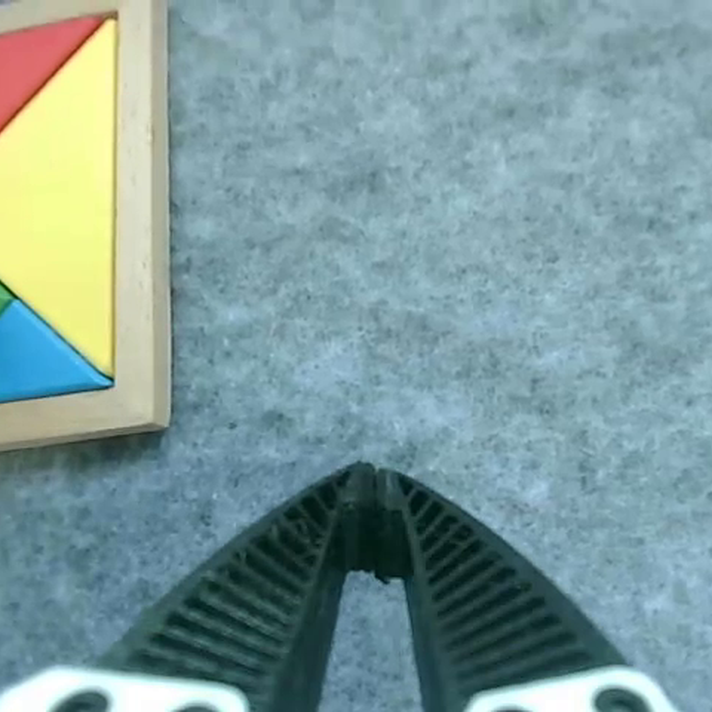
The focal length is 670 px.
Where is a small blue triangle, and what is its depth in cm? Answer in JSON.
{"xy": [17, 364], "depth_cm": 15.3}
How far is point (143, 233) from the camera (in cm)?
15.7
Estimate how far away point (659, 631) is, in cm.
13.1
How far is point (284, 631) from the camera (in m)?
0.09
